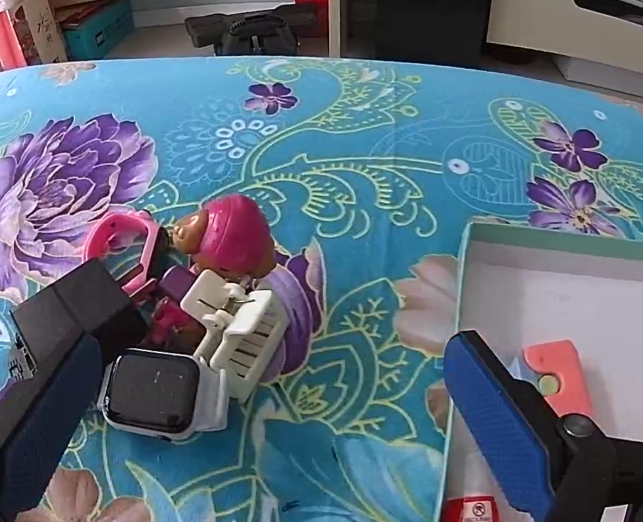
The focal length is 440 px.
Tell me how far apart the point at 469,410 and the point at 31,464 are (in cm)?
9.8

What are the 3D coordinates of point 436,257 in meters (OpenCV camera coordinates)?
(0.066, -0.001, 0.242)

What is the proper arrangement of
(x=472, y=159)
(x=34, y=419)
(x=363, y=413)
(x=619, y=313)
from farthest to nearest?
1. (x=472, y=159)
2. (x=619, y=313)
3. (x=363, y=413)
4. (x=34, y=419)

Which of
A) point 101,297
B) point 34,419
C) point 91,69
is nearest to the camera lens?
point 34,419

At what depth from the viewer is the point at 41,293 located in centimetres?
16.0

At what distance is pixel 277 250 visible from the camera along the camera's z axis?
0.809 ft

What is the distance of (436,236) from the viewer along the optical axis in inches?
9.84

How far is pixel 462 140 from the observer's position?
0.978 ft

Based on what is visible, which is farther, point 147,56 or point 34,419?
point 147,56

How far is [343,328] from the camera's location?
216 mm

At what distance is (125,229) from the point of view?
0.248 m

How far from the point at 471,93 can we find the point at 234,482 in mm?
332

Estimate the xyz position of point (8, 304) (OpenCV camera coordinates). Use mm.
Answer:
(-187, 32, 213)

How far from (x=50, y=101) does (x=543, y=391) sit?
1.535ft

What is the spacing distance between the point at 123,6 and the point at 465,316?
175.6 cm

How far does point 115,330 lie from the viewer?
162 mm

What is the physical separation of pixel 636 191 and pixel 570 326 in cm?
14.9

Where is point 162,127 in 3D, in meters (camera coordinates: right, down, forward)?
(-0.125, -0.105, 0.316)

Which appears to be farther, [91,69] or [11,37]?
[11,37]

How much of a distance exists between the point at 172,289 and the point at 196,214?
0.116ft

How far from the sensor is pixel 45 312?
0.504 feet

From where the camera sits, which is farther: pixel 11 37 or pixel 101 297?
pixel 11 37

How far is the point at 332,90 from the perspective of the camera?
33.4 centimetres
